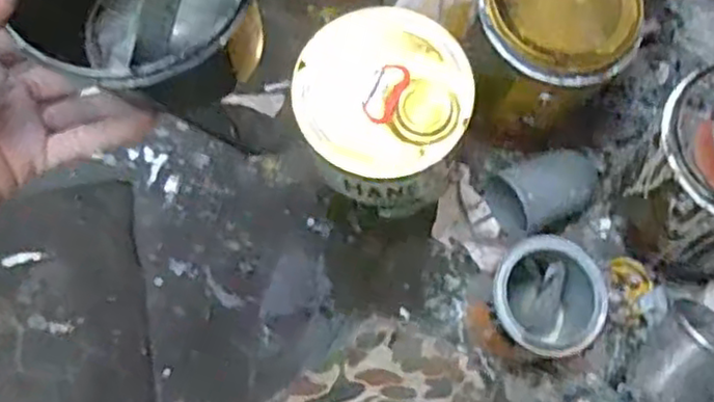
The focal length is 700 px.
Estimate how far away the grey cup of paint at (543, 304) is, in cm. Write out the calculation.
Edge pixels: (550, 234), (550, 360)
Actual size ≈ 12.8 cm
Size in the image = 360 − 234 = 126 px
Distance from the camera = focal length × actual size ÷ size in the image = 700 × 12.8 ÷ 126 = 71.1 cm
